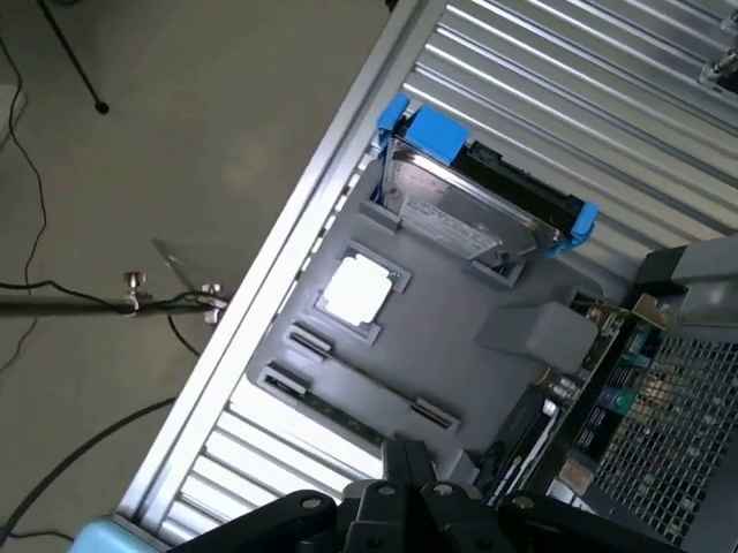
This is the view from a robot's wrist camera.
the processor located at [359, 288] observed depth (cm)	34.8
spatial distance the processor located at [359, 288] to the point at [464, 83] (cm)	19.8
farther target (the hard drive located at [461, 220], the ram located at [339, 406])	ram
range to the grey parts tray located at [486, 303] (cm)	36.1
distance from camera to the point at [96, 240] (cm)	121.9
the point at [464, 83] depth (from camera) (cm)	38.4
depth of the point at [179, 120] (cm)	124.6
